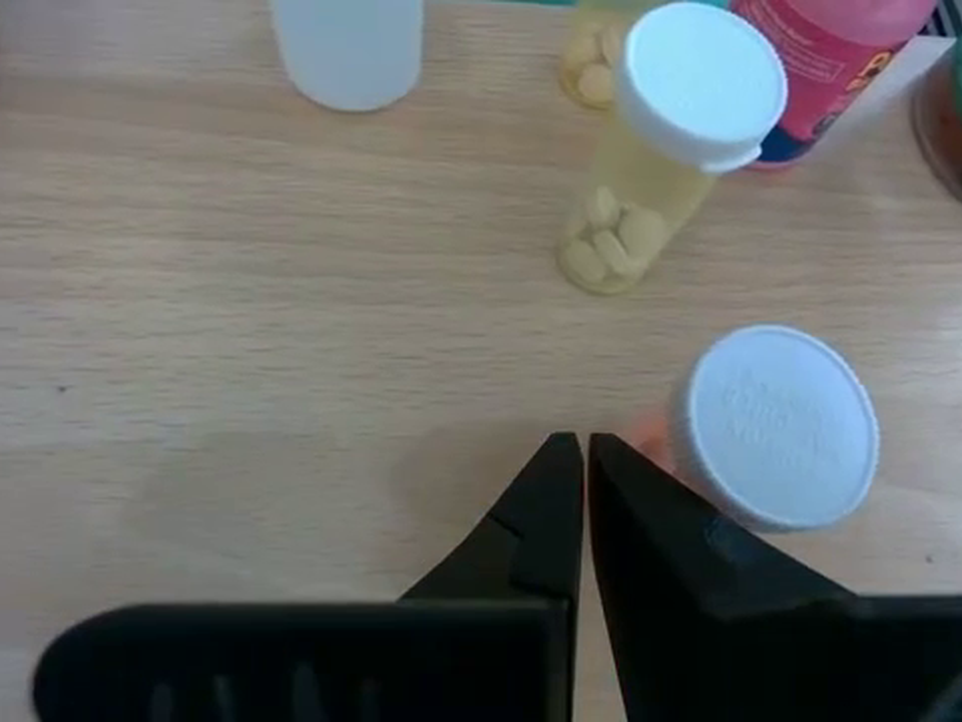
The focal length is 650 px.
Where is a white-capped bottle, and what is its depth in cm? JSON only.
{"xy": [778, 426], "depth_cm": 8.1}
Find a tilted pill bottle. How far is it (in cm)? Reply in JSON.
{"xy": [670, 139], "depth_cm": 9.6}
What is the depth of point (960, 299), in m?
0.170
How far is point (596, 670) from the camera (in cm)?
12.3
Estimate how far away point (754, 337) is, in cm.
8.4
